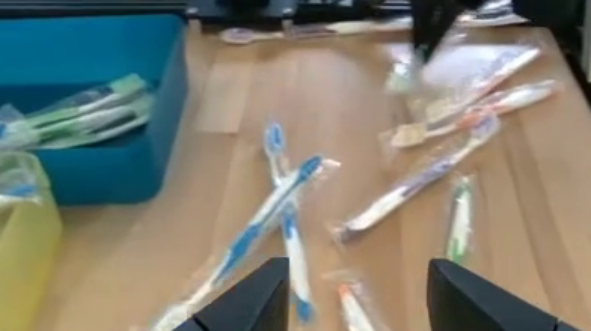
Q1. depth from camera for pixel (330,258)
a) 34.8 cm
b) 65.7 cm
A1. a

Q2. does the camera sit more than 110 cm from pixel (143,18)
a) No
b) Yes
A2. a

Q3. Please report the distance between the lens and pixel (504,292).
a) 8.4 cm
b) 12.1 cm
c) 17.3 cm
A3. a

Q4. Pixel (460,100): more than 100 cm from the lens or not?
a) No
b) Yes
A4. a

Q5. Pixel (447,62) and pixel (514,146): which of them is farther from the lens?
a) pixel (447,62)
b) pixel (514,146)
A5. a

